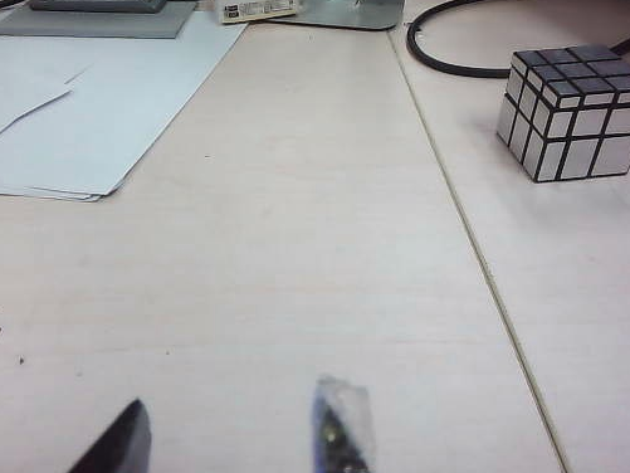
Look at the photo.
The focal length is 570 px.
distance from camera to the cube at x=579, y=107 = 30.5 centimetres
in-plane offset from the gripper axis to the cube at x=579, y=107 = right: 16.1 centimetres, down: 4.4 centimetres
